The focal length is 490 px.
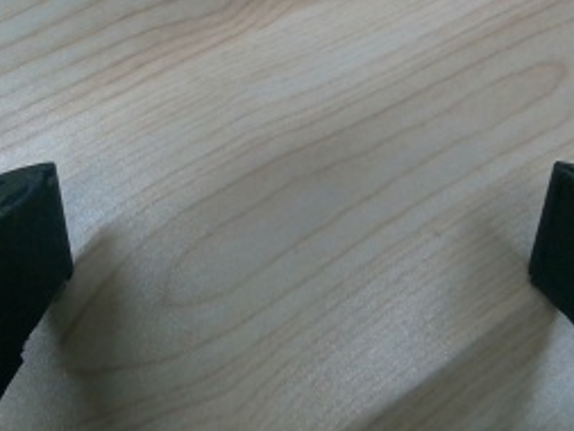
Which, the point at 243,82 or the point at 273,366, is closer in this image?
the point at 273,366

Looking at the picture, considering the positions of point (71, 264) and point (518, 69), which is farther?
point (518, 69)

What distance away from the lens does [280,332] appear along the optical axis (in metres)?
0.092

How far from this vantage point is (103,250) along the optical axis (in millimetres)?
96

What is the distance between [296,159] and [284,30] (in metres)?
0.036

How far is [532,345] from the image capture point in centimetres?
9.4

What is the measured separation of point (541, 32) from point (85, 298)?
122 millimetres

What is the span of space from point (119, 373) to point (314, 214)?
4.8 cm

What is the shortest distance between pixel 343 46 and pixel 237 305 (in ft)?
0.219

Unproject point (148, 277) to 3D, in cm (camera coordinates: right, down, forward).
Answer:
(-2.7, 1.2, 9.5)

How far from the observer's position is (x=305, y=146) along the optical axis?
4.23 inches

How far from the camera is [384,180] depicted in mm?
105

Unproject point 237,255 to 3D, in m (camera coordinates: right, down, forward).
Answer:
(-0.010, 0.008, 0.098)

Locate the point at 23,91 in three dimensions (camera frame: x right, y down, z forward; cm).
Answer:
(-6.0, -2.8, 10.9)

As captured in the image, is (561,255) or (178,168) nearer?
(561,255)

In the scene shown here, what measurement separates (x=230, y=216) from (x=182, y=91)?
0.108 feet

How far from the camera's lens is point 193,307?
0.093m

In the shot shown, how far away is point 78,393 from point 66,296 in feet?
0.059

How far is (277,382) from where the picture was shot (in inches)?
3.51

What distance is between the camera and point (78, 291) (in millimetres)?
93

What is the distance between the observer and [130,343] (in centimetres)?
9.0
